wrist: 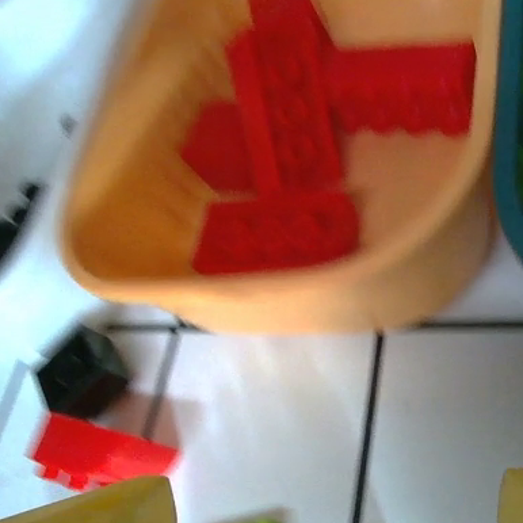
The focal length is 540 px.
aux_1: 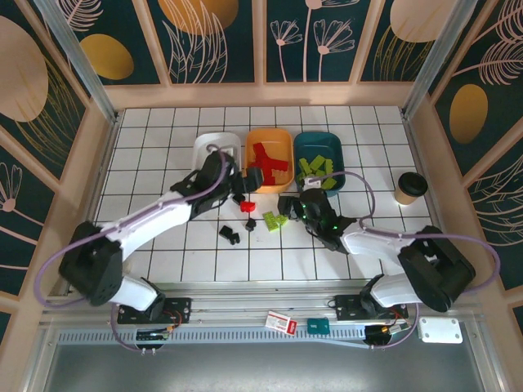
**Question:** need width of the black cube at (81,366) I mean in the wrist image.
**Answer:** 3.7 cm.

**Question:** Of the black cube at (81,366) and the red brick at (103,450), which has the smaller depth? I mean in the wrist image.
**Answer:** The red brick.

